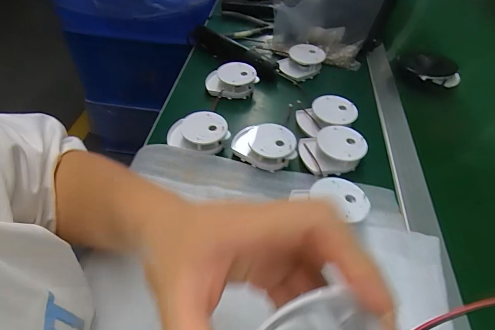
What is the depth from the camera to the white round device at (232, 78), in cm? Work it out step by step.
Edges: (204, 80), (259, 80)
Actual span parallel to the image plane ≈ 9.2 cm
Span in pixels = 259 - 204 = 55 px
Focal length ≈ 310 px
Distance from the camera = focal length * actual span / span in pixels = 310 * 9.2 / 55 = 51.9 cm
